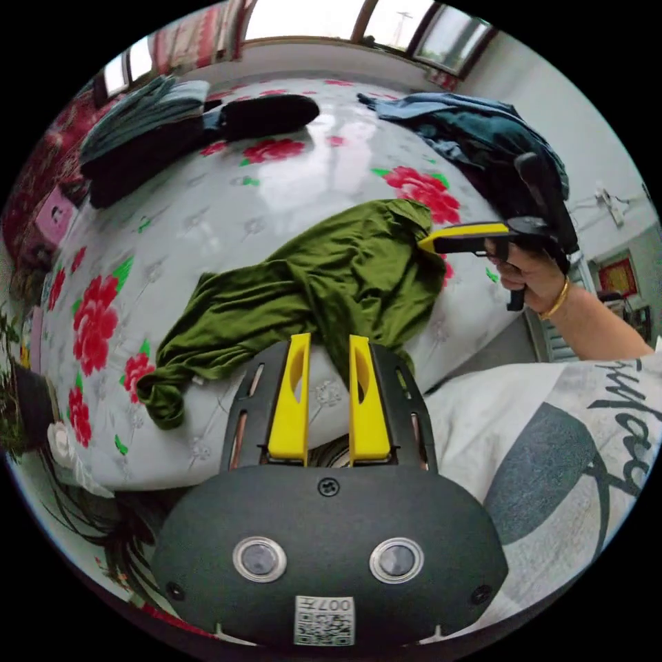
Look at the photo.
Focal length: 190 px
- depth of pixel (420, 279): 11 in
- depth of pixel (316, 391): 9 in
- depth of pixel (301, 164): 12 in
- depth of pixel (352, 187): 12 in
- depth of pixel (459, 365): 11 in
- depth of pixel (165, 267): 9 in
